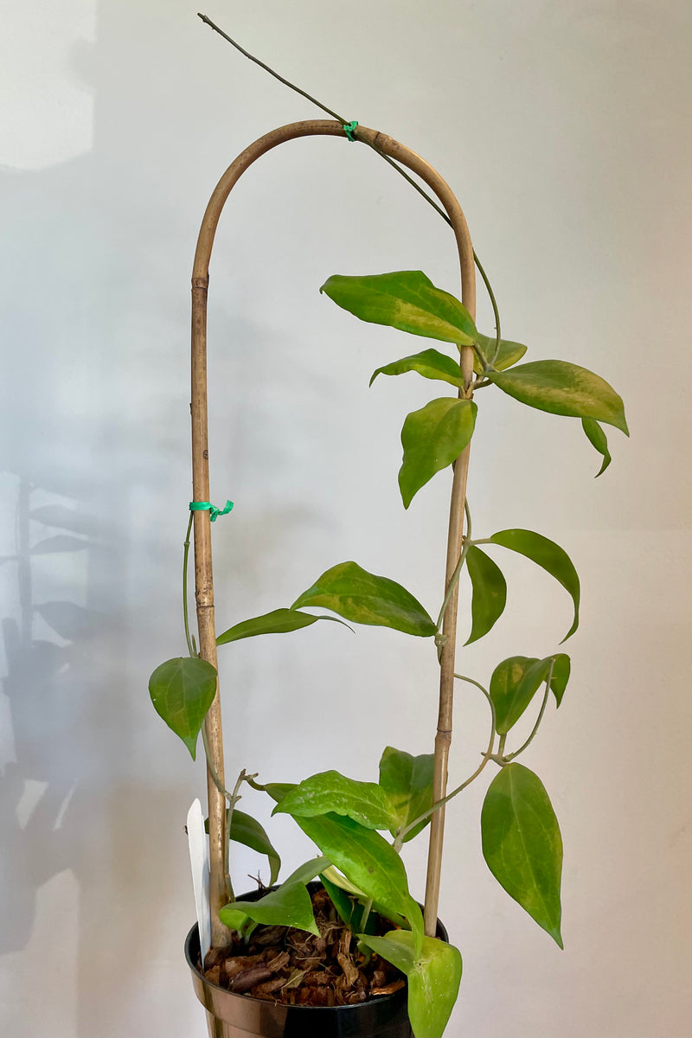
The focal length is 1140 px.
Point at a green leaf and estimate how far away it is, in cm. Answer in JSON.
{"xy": [524, 845], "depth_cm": 49.0}
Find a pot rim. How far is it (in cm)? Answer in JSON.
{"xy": [299, 1008], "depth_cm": 49.7}
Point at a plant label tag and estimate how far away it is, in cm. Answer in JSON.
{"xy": [201, 874], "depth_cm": 54.3}
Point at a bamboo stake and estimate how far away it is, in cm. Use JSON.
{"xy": [203, 481], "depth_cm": 56.4}
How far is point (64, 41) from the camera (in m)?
0.735
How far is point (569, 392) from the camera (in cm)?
47.4
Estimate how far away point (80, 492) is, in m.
0.751
